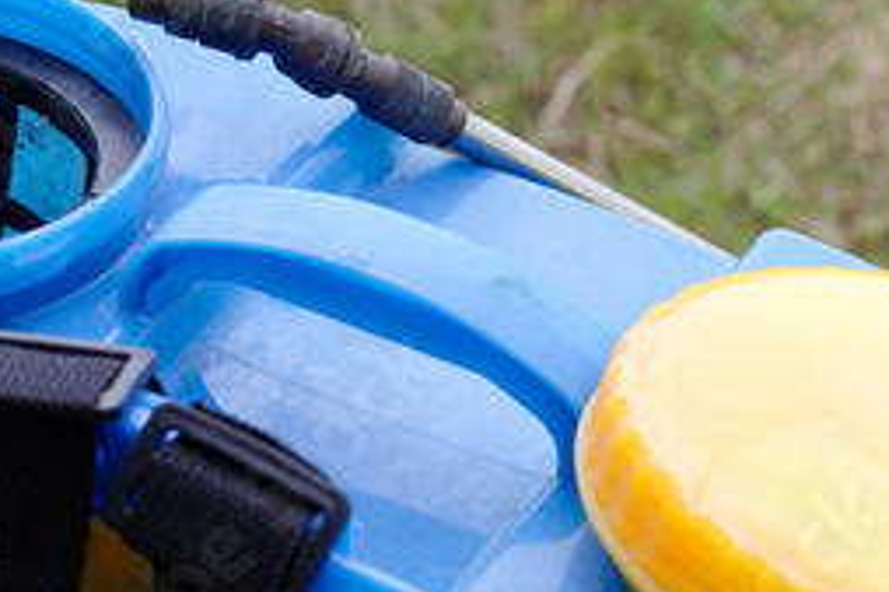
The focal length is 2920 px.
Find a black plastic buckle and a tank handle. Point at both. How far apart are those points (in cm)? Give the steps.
Black plastic buckle: pixel (229, 509), depth ~ 57.7 cm
Tank handle: pixel (386, 288), depth ~ 61.8 cm
Offset in the image plane ~ 5.4 cm
Depth offset = 61.8 - 57.7 = 4.1 cm
Straight-line distance = sqrt(offset in the image plane**2 + depth offset**2) = sqrt(5.4**2 + 4.1**2) = 6.8 cm
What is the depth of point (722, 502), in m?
0.572
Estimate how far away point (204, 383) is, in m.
0.649
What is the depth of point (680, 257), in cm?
68.9
